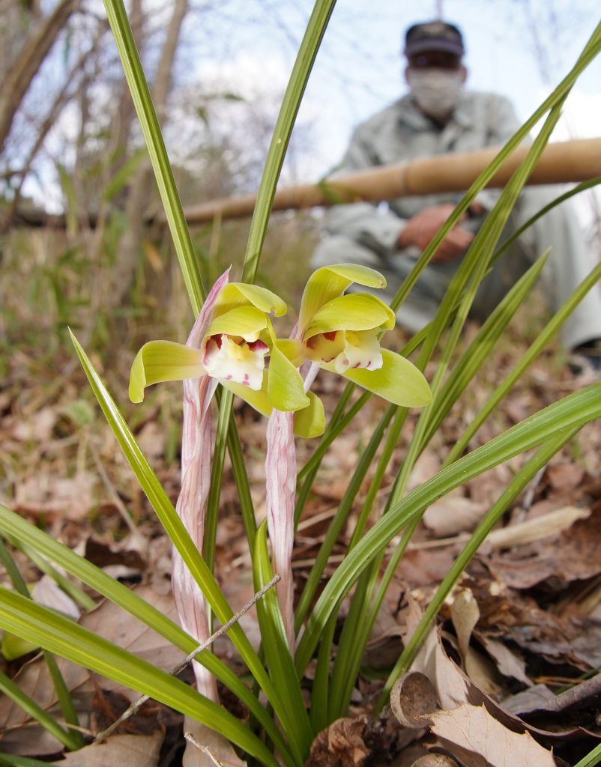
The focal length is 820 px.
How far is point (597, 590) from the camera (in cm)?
68.6
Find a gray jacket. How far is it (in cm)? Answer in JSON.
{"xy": [408, 145], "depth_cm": 249.9}
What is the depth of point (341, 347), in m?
0.461
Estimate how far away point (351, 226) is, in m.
2.363
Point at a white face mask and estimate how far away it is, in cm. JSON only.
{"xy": [436, 89], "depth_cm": 235.4}
